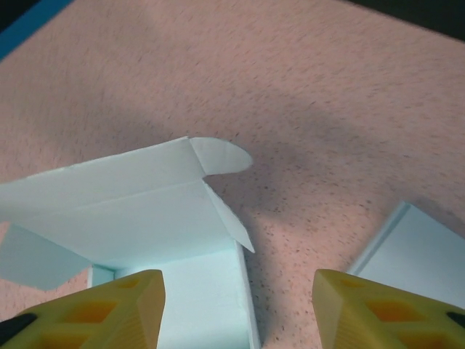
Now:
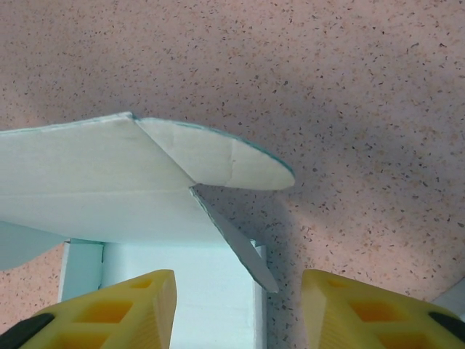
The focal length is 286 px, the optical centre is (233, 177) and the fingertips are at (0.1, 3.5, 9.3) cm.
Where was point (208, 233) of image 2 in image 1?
[210, 226]
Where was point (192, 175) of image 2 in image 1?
[205, 169]
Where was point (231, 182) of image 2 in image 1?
[223, 169]
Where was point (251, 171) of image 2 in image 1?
[233, 159]
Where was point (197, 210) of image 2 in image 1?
[204, 199]
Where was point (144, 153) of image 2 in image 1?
[186, 157]
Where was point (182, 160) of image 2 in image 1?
[203, 159]
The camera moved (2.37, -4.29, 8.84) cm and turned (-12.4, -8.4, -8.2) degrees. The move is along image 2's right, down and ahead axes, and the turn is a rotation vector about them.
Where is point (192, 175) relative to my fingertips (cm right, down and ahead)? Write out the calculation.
In image 1: (205, 169)
Lens distortion: small
Without the rotation = (205, 169) rotated by (12.4, 8.4, 8.2) degrees = (253, 105)
Disparity in y = 105 - 175 = -70 px
Pixels from centre = 105 - 177 = -72 px
Depth = (focal length * move down - pixels from centre * move ahead) / disparity = (286 * (-4.29) - (-72) * 8.84) / (-70) = (-1226.94 - (-636.48)) / (-70) = -590.46 / (-70) = 8.4 cm
Right of the camera = (x - centre x) * depth / focal length = (192 - 233) * 8.4 / 286 = -1.2 cm
Down from the camera = (y - centre y) * depth / focal length = (175 - 177) * 8.4 / 286 = -0.1 cm
Offset = (right, down, depth) - fingertips = (-1.2, -0.1, 8.4) - (0.1, 3.5, 9.3) = (-1.3, -3.6, -0.9) cm
Is that point where the fingertips would close? no
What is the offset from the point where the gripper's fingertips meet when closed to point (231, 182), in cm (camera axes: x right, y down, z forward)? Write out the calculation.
In image 1: (223, 169)
Lens distortion: small
Without the rotation = (223, 169) rotated by (12.4, 8.4, 8.2) degrees = (271, 107)
Disparity in y = 107 - 182 = -75 px
Pixels from centre = 107 - 177 = -70 px
Depth = (focal length * move down - pixels from centre * move ahead) / disparity = (286 * (-4.29) - (-70) * 8.84) / (-75) = (-1226.94 - (-618.8)) / (-75) = -608.14 / (-75) = 8.1 cm
Right of the camera = (x - centre x) * depth / focal length = (231 - 233) * 8.1 / 286 = -0.1 cm
Down from the camera = (y - centre y) * depth / focal length = (182 - 177) * 8.1 / 286 = 0.1 cm
Offset = (right, down, depth) - fingertips = (-0.1, 0.1, 8.1) - (0.1, 3.5, 9.3) = (-0.2, -3.4, -1.2) cm
Is that point where the fingertips would close? no
